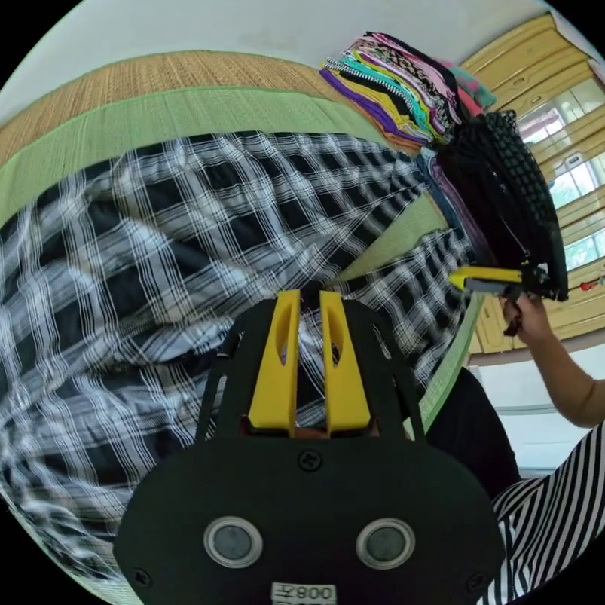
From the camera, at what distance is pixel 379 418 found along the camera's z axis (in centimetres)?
6.1

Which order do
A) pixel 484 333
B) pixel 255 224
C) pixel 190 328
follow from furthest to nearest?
pixel 484 333 > pixel 255 224 > pixel 190 328

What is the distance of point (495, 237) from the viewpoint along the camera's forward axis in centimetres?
39.8

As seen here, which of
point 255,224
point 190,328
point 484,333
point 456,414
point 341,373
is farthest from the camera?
point 484,333

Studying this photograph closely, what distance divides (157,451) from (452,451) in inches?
16.91

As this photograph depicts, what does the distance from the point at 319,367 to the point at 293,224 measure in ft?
0.526

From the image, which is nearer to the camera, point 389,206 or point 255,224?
point 255,224

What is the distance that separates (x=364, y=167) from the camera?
34.2 cm

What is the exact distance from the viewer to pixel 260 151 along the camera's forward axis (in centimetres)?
24.8

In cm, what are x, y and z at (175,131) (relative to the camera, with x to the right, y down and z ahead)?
(-17.4, -22.8, 19.9)

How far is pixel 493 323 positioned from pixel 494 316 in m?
0.059

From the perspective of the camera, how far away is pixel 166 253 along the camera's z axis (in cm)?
16.9

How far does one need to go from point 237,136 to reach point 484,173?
54.6cm

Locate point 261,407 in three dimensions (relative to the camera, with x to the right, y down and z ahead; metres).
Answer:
(-0.014, 0.035, 0.066)

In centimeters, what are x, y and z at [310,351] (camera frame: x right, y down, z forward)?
(0.8, 4.8, 20.4)

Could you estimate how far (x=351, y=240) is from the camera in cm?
26.9

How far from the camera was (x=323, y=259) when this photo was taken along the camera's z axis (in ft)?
0.787

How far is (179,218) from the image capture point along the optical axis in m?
0.183

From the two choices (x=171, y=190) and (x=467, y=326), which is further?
(x=467, y=326)

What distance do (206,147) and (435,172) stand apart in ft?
1.715

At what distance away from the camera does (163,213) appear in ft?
0.577

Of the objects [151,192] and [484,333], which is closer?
[151,192]

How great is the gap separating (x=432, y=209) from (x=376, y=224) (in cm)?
26.3
